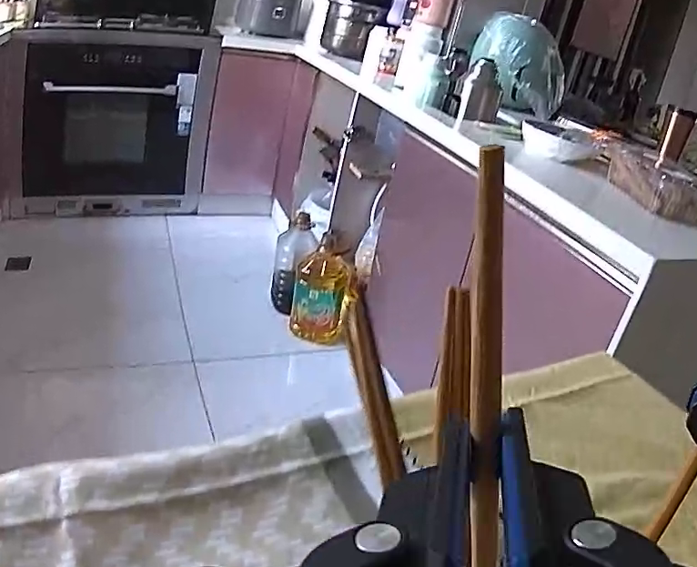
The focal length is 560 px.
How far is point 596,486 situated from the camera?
406 mm

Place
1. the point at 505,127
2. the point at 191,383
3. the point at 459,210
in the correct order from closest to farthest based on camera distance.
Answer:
the point at 459,210 → the point at 505,127 → the point at 191,383

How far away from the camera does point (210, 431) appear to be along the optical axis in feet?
4.47

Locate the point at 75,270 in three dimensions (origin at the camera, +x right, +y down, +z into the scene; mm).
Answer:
(-1001, -44, 1858)

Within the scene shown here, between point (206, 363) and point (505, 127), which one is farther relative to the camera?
point (206, 363)

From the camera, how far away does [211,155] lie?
2312mm

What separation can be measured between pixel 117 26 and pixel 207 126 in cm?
57.8

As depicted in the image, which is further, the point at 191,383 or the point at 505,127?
the point at 191,383

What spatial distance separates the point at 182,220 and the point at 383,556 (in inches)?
94.77

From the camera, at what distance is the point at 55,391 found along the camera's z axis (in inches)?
53.26

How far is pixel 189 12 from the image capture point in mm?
2264

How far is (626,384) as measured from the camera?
1.794 feet

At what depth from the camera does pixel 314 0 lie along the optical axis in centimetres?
233.0

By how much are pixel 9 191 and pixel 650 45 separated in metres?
4.20

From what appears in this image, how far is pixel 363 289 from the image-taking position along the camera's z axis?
1727 millimetres

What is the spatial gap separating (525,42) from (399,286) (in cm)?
83.1

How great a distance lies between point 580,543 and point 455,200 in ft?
3.77

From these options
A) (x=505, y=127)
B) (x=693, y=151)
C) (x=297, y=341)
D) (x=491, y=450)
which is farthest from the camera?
(x=693, y=151)

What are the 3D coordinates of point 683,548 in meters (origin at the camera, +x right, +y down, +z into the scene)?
(0.253, 0.215, 0.349)

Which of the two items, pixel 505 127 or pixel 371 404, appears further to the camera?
pixel 505 127

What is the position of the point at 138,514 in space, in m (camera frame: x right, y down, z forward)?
(-0.142, 0.144, 0.321)

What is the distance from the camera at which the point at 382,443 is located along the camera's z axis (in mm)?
241

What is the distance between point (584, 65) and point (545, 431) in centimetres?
355.9
